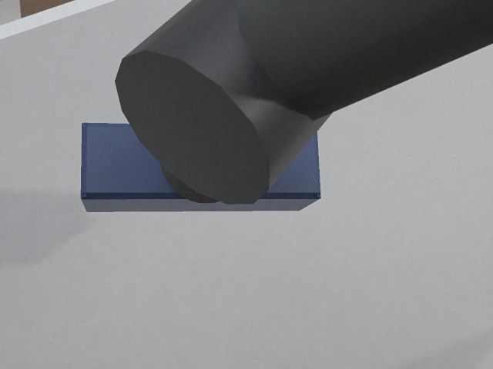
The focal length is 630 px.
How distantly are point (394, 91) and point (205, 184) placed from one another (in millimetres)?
370

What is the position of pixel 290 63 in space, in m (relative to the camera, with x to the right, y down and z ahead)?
(0.012, -0.034, 0.175)

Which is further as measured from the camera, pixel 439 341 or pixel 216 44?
pixel 439 341

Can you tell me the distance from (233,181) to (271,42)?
49 millimetres

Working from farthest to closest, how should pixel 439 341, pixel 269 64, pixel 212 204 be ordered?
1. pixel 439 341
2. pixel 212 204
3. pixel 269 64

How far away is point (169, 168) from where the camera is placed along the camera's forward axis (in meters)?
0.224

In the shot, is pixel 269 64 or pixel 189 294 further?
pixel 189 294

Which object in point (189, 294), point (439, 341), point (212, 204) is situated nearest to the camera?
point (212, 204)

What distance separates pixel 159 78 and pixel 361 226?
1.615 feet

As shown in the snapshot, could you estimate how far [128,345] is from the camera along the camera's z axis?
66.4 centimetres

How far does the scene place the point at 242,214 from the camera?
58.9cm

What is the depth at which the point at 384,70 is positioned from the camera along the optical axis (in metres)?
0.166

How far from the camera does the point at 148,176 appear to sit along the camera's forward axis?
1.095 ft

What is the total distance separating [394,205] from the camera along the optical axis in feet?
2.123

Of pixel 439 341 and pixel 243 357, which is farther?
pixel 439 341

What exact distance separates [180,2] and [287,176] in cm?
16.6

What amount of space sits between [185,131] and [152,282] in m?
0.434

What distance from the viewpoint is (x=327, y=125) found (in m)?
0.550

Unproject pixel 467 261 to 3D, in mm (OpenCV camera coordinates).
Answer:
(264, 92, 755)

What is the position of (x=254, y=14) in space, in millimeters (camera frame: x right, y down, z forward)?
(2, -48, 180)

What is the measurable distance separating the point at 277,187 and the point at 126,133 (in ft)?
0.283

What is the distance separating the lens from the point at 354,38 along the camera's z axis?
0.160 meters

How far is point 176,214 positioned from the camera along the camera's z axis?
56.5 cm
